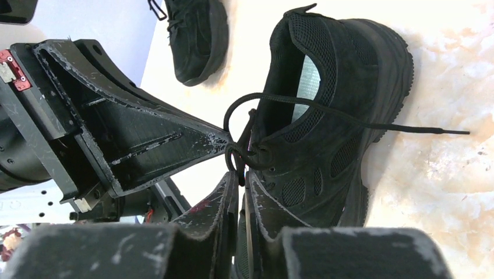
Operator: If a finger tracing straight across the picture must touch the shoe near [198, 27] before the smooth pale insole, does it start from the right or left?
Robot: left
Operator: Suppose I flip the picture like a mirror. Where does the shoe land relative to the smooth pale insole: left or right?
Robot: right
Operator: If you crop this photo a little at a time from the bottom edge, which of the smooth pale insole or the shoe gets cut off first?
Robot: the smooth pale insole
